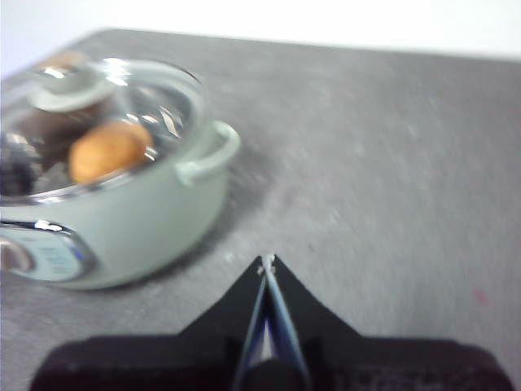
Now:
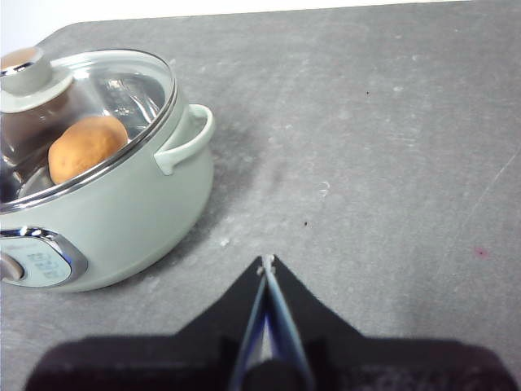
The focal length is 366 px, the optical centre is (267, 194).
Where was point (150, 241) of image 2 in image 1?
[158, 247]
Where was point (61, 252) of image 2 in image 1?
[73, 249]
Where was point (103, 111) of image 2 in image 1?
[130, 117]
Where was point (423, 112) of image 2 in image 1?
[436, 154]
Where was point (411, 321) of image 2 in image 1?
hidden
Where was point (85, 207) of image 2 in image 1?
[104, 207]
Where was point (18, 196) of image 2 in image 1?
[38, 190]
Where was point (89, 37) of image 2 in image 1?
[122, 47]
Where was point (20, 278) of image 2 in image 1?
[28, 269]
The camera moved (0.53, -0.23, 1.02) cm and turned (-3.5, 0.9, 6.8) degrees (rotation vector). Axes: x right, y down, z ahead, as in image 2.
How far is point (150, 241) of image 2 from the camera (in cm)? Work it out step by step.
In image 1: (158, 247)
Lens distortion: small
Without the rotation = (158, 247) rotated by (3.5, -0.9, -6.8) degrees = (158, 237)
Disparity in x = 158 - 150 = 8 px, too small to triangulate
Depth: about 33.6 cm
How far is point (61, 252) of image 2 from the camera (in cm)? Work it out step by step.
In image 1: (73, 249)
Lens distortion: small
Without the rotation = (73, 249) rotated by (3.5, -0.9, -6.8) degrees = (74, 250)
Disparity in x = 74 - 61 = 13 px
Pixels from centre = 74 - 267 = -193 px
Depth = (focal length * move right - pixels from centre * move ahead) / disparity = (366 * 0.53 - (-193) * 1.02) / 13 = (193.98 - (-196.86)) / 13 = 390.84 / 13 = 30.1 cm
